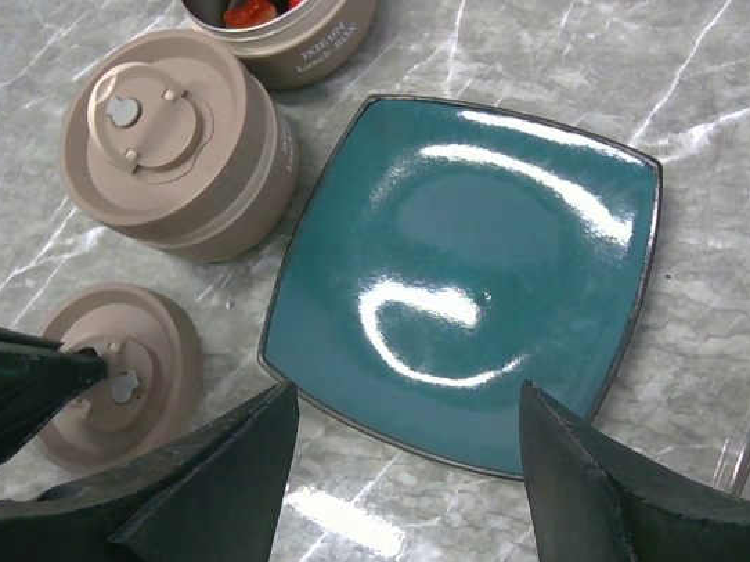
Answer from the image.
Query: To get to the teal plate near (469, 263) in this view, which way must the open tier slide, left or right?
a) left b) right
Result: b) right
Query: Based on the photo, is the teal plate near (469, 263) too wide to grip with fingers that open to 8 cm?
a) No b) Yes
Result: b) Yes
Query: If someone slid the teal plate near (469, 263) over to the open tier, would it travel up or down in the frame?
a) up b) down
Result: a) up
